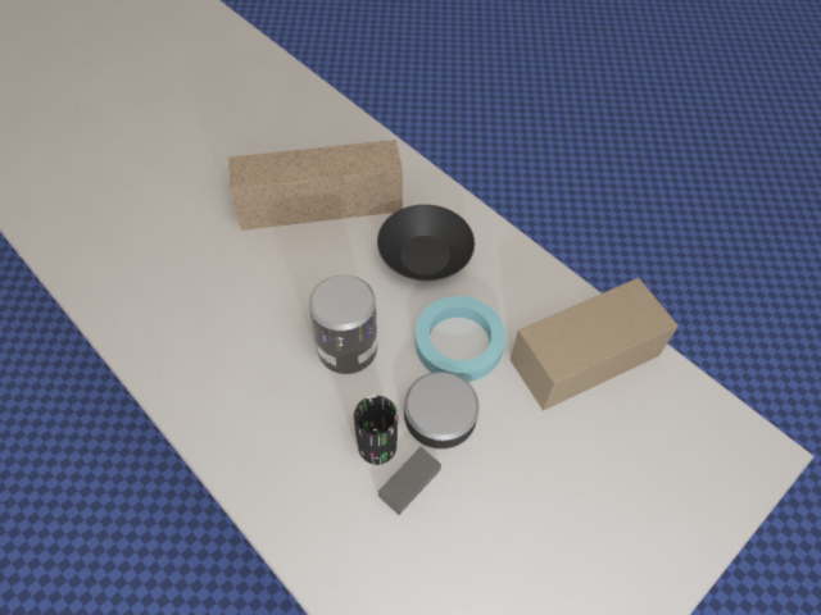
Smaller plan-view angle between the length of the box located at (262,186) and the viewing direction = 79 deg
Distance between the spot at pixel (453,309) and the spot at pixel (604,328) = 186 mm
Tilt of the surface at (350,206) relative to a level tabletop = 90 deg
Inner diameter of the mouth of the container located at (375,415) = 42 mm
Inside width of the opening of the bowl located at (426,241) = 125 mm
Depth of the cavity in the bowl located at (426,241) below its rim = 29 mm
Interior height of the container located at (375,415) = 81 mm
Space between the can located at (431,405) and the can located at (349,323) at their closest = 64 mm
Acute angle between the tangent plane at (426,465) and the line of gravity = 89 deg
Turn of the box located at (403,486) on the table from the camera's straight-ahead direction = 40 deg
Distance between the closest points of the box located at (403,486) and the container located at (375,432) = 19 mm
